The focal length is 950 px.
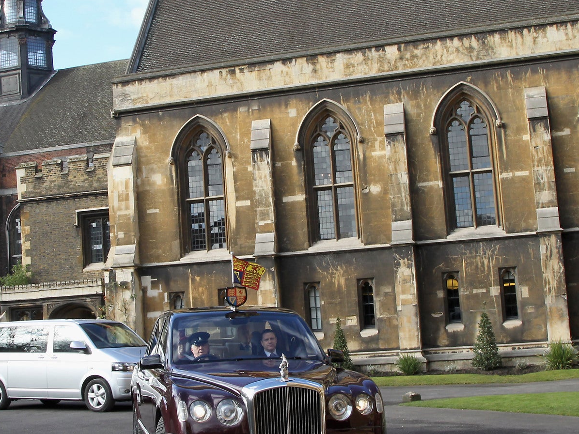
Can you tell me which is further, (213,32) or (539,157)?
(213,32)

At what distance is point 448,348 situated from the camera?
26.8 meters

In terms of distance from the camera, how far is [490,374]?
82.9ft

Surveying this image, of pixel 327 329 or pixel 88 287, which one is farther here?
pixel 88 287

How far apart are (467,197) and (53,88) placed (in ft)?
87.2

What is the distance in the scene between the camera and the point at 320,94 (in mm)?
28398

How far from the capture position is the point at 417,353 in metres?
26.5

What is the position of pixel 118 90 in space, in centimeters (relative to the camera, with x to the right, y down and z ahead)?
(-542, -401, 2988)

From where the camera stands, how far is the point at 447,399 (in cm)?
1779

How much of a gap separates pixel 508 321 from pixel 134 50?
14497 mm

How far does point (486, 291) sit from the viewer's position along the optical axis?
26786 millimetres

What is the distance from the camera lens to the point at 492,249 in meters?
26.8

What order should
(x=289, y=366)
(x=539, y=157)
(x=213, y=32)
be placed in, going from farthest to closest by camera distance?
1. (x=213, y=32)
2. (x=539, y=157)
3. (x=289, y=366)

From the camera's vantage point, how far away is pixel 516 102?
1063 inches

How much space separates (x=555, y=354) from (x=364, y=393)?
18.0 meters

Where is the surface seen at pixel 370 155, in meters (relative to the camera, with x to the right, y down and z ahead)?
(2.36, -1.80, 27.93)

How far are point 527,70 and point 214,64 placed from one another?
365 inches

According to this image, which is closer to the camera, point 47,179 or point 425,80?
point 425,80

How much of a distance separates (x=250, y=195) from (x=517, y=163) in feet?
25.7

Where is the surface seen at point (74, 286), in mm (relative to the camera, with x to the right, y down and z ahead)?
(-7603, 2442, 33289)

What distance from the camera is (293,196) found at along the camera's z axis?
28.3 m

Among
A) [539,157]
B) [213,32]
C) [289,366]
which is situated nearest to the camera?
[289,366]

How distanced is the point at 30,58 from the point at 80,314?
18.4 m
